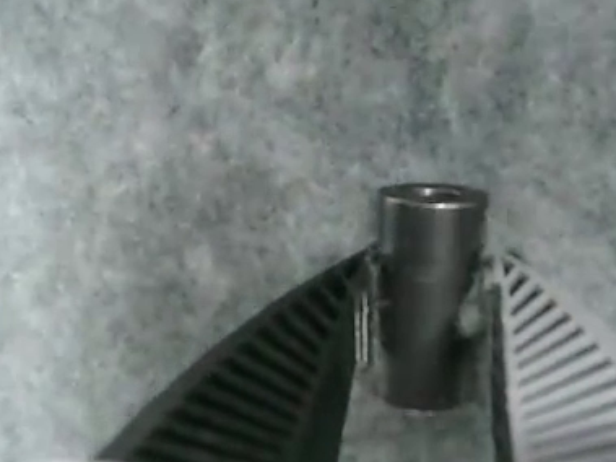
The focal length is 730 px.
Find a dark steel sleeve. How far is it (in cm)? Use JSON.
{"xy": [428, 222], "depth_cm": 11.2}
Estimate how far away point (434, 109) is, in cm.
12.4
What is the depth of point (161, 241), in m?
0.146
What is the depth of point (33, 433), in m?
0.165
